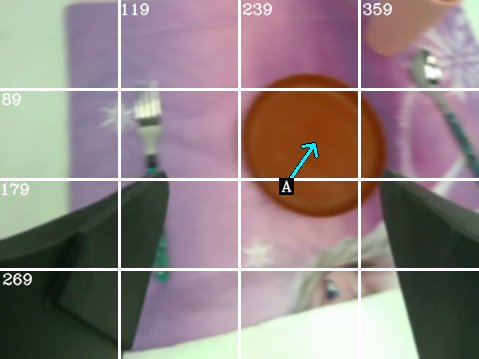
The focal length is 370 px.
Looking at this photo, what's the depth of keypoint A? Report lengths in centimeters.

44

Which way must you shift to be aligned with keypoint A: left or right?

right

